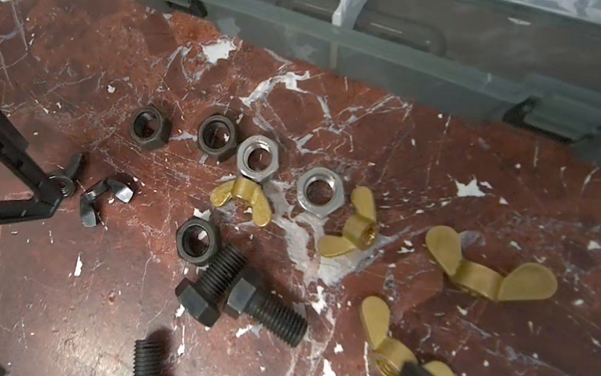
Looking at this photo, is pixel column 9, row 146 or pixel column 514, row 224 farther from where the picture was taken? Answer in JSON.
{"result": "pixel column 514, row 224"}
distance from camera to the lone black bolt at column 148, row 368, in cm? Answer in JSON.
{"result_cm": 20.2}
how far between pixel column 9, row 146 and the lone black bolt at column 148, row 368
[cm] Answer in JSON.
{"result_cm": 12.9}
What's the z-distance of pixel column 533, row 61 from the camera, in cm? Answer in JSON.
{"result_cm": 23.2}
